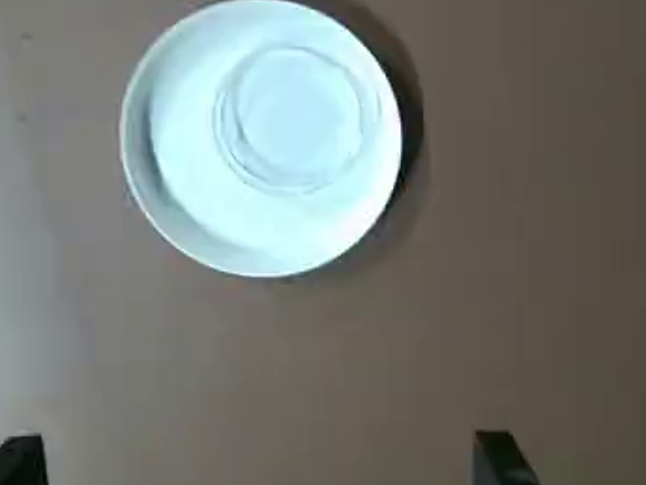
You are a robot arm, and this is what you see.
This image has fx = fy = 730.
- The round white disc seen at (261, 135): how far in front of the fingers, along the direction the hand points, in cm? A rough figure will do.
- Something like 34 cm.
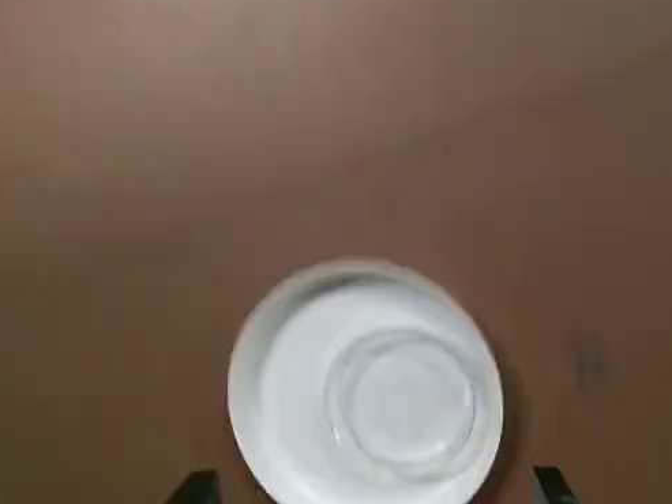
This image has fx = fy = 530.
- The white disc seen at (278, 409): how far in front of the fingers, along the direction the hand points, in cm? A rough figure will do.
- Something like 22 cm.
